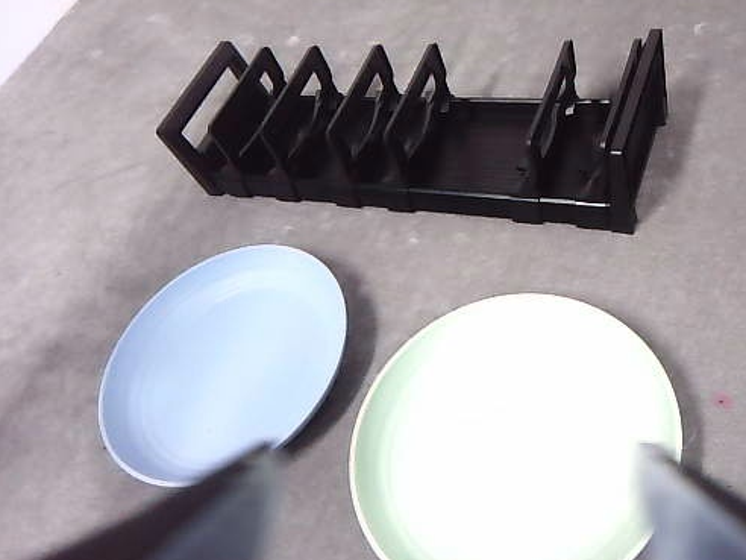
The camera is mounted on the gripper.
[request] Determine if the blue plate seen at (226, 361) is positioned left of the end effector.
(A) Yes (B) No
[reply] A
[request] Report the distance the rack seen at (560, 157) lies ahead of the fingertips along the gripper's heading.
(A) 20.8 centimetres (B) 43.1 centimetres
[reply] B
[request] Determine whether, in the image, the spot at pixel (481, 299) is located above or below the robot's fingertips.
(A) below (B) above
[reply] B
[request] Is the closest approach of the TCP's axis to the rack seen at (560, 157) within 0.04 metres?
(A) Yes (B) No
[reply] B
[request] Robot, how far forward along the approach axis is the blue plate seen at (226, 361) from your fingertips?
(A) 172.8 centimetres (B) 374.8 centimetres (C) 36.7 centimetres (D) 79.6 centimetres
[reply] C
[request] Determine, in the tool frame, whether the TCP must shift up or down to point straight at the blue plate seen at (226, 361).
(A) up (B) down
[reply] B
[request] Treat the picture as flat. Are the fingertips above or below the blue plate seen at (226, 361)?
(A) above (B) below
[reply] B
